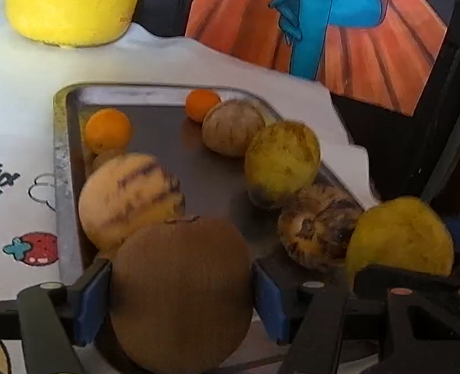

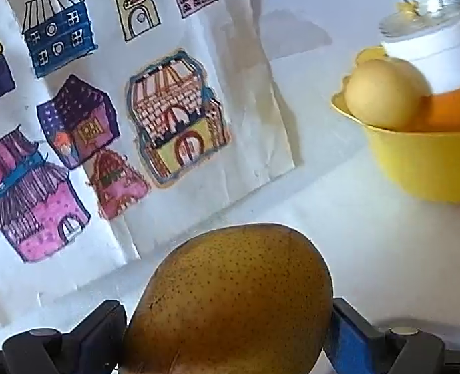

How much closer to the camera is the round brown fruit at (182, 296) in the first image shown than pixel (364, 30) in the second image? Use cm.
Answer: 36.2cm
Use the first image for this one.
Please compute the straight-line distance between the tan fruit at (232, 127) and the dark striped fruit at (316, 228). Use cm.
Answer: 12.2cm
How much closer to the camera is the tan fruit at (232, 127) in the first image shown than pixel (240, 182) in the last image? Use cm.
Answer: 16.8cm
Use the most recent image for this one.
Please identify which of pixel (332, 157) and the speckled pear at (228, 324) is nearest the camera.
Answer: the speckled pear at (228, 324)
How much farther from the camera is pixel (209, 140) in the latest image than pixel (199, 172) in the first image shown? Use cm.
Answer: 15.1cm
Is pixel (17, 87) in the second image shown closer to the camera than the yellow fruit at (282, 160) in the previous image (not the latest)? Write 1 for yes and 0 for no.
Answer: 0
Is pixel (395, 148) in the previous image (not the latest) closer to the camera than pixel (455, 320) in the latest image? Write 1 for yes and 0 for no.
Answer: 0
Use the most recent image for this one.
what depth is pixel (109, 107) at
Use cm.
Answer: 39.9cm
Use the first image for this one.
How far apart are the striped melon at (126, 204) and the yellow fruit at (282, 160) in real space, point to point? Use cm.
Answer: 11.5cm
